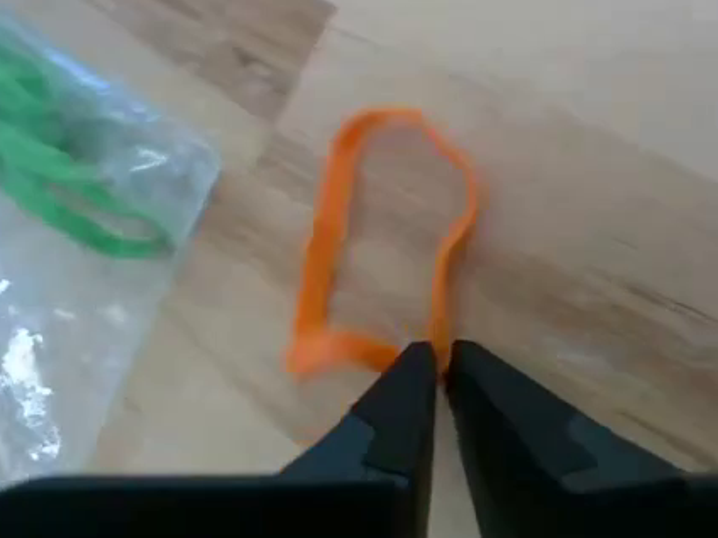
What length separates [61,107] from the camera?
0.444ft

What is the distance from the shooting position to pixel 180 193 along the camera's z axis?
124 millimetres

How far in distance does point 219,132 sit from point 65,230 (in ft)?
0.15

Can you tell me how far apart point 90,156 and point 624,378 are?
0.405ft

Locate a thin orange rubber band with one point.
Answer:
[380,236]

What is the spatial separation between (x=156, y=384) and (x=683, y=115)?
118 millimetres

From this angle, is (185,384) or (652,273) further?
(185,384)

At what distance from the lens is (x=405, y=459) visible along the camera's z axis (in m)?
0.06

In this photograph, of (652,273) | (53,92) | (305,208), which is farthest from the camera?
(53,92)

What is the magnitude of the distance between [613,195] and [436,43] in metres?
0.04

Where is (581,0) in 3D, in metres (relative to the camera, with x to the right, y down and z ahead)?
(0.039, -0.046, 0.092)

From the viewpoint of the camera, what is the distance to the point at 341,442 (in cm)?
6.5

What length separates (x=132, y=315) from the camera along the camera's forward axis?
0.422ft

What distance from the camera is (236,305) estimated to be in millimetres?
118

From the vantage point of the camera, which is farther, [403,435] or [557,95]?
[557,95]

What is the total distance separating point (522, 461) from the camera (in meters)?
0.06

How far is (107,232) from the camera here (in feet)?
0.43

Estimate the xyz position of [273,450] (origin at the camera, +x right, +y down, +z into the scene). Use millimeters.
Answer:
(-18, 38, 114)
